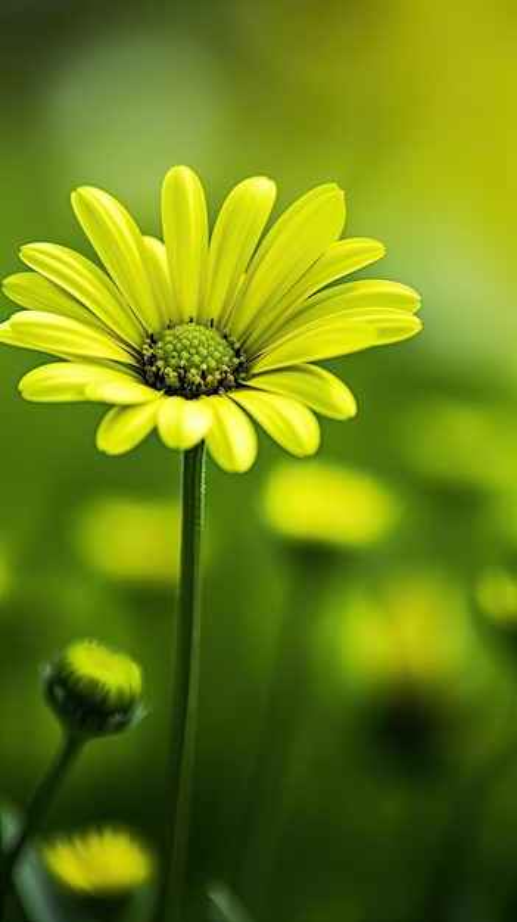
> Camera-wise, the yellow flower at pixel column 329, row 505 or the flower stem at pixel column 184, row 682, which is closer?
The flower stem
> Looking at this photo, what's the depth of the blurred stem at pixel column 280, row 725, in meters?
Roughly 0.322 meters
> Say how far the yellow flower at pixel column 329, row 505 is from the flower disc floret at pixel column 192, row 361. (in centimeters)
Roughly 7.3 centimeters
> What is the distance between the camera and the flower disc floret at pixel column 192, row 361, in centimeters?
Roughly 25.6 centimeters
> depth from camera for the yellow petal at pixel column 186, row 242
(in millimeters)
Roughly 262 millimeters
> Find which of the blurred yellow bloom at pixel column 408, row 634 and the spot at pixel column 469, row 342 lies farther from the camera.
The spot at pixel column 469, row 342
